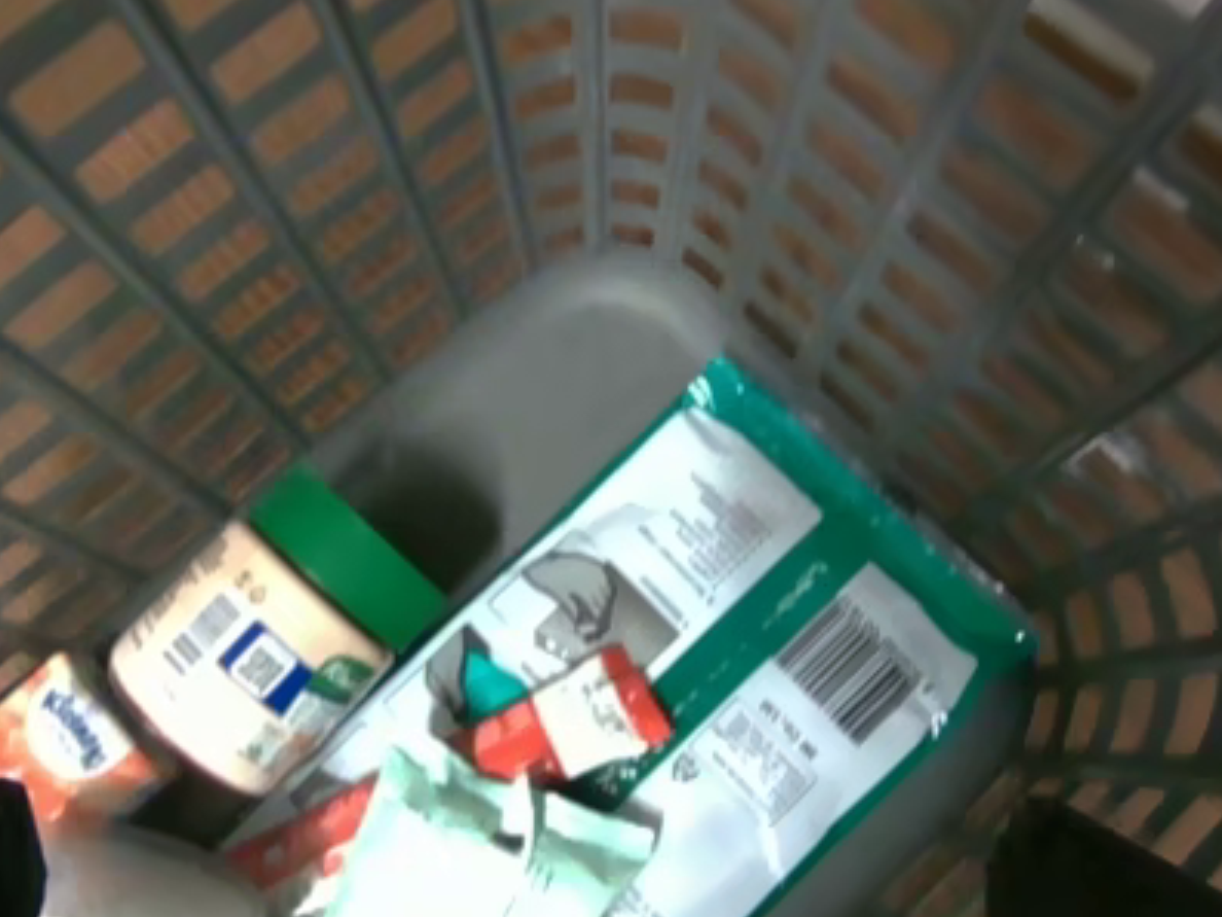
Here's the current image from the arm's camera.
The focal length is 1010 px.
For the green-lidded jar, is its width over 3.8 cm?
Yes
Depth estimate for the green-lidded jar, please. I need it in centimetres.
28.2 cm
